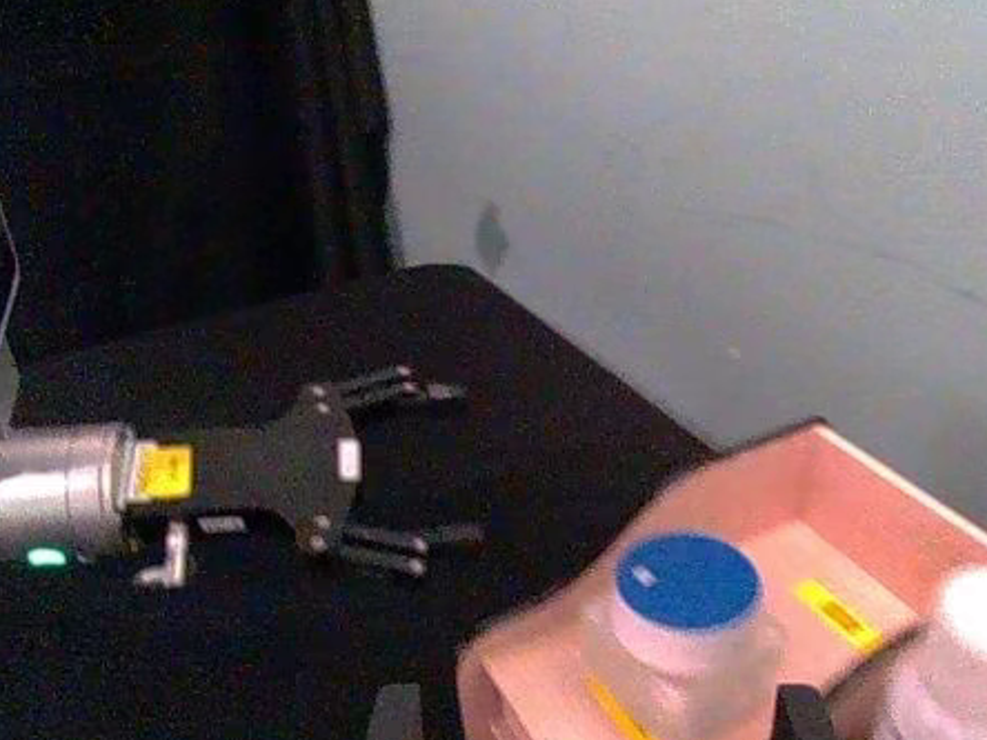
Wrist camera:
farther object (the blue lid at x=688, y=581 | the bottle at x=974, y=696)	the blue lid
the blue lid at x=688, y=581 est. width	5.0 centimetres
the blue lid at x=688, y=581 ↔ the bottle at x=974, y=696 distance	10.7 centimetres
